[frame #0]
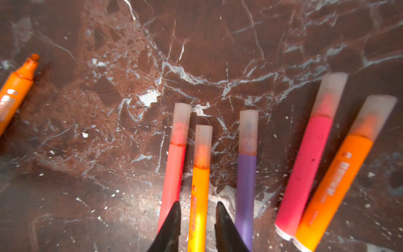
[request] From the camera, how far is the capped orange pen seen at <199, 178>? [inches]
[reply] 5 inches
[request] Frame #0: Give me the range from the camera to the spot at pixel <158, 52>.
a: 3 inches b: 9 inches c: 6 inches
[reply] c
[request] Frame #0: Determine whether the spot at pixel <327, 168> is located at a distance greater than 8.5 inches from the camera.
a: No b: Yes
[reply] a
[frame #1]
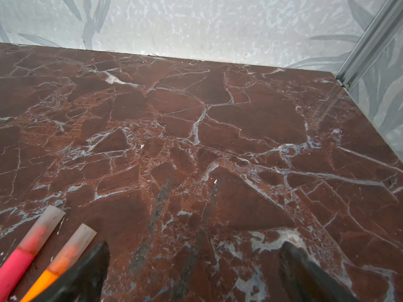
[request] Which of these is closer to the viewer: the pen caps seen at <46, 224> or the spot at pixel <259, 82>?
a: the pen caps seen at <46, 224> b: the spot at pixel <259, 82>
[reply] a
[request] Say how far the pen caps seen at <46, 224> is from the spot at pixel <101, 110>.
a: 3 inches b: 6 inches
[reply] b
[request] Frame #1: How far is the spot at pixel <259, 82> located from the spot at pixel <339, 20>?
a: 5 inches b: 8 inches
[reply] b
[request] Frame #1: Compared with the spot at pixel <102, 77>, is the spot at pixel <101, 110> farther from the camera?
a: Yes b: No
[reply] b
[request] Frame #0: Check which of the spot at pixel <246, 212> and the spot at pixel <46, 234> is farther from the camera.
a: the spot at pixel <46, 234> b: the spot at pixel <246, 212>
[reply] a
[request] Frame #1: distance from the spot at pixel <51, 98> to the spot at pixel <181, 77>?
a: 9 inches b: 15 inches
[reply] a
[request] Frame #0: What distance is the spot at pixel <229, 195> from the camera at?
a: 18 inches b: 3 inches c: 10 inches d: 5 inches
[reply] d
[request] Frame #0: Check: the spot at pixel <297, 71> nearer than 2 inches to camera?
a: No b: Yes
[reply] a
